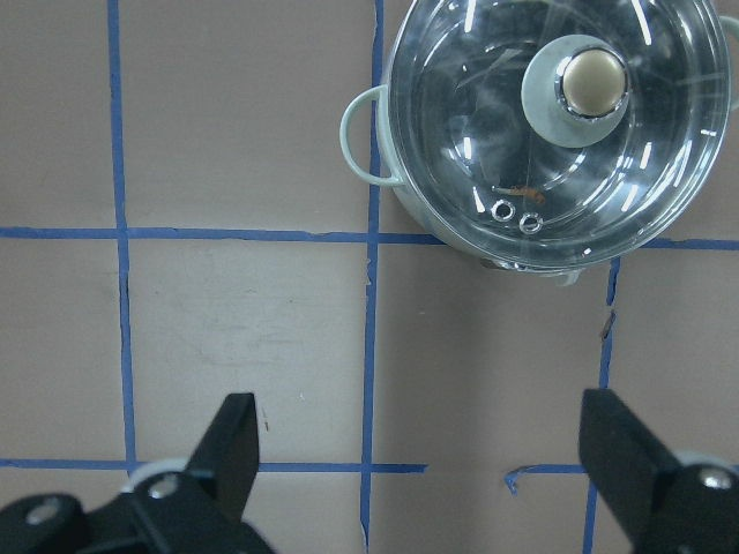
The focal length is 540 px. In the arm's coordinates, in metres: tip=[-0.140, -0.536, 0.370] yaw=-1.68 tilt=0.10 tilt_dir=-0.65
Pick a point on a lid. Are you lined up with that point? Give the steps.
Lid: pixel (558, 126)
Going straight down, the gripper lands at: (380, 269)
Error right in the image ≈ 0.108 m
Error up in the image ≈ 0.107 m
Image right, in the arm's axes = (cos(yaw), sin(yaw)) = (cos(-1.68), sin(-1.68)) = (-0.109, -0.994)
Image up, in the arm's axes = (-sin(yaw), cos(yaw)) = (0.994, -0.109)
Move = error right · image right + error up · image up = 0.108 · (-0.109, -0.994) + 0.107 · (0.994, -0.109) = (0.095, -0.119) m
New position = tip + move = (-0.140, -0.536) + (0.095, -0.119) = (-0.045, -0.655) m
Distance to move = √(0.095² + (-0.119)²) = 0.152 m
Lined up (within 0.02 m)? 0.152 ≥ 0.02, so no
